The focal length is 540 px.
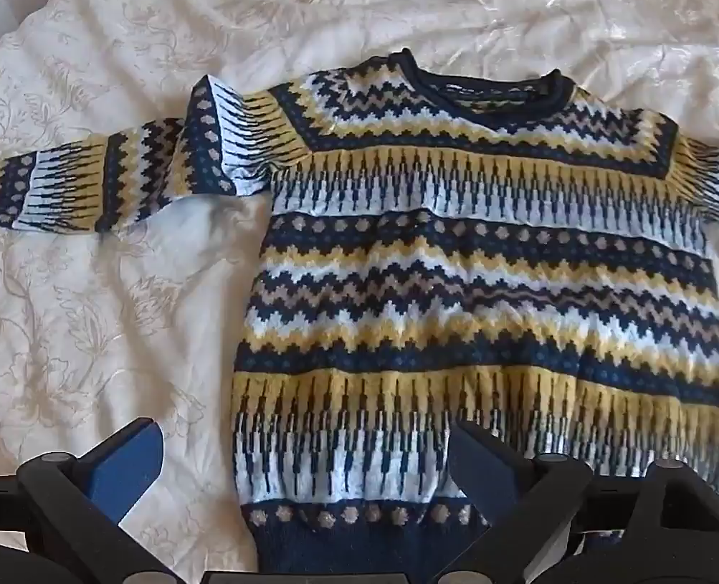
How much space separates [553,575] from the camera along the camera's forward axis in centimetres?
6.2

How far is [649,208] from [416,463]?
0.301 m

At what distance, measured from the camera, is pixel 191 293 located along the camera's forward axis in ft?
1.274

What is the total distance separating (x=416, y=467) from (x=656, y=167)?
364mm

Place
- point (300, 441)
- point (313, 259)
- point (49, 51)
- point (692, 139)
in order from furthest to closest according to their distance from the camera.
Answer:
point (49, 51)
point (692, 139)
point (313, 259)
point (300, 441)

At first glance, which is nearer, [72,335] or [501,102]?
[72,335]

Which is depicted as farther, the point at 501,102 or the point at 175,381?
the point at 501,102

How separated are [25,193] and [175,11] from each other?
354 mm

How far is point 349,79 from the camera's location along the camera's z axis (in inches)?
20.61

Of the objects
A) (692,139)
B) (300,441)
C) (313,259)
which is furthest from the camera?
(692,139)

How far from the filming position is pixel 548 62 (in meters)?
0.549

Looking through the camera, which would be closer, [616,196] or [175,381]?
[175,381]

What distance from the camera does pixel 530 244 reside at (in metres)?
0.405

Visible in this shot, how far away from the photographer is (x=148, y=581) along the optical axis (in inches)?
2.31

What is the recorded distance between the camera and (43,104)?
0.504 m

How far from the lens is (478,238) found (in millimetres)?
407

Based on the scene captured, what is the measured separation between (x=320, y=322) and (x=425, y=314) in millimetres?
72

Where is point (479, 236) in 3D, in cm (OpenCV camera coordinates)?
(9.4, -4.3, 40.9)

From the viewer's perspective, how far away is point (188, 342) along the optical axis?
0.362m

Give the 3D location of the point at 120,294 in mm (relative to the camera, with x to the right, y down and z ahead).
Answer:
(-187, 1, 393)

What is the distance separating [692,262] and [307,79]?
0.406 m

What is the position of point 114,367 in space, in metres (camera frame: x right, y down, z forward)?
(-0.176, 0.055, 0.355)

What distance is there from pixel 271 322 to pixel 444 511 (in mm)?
173
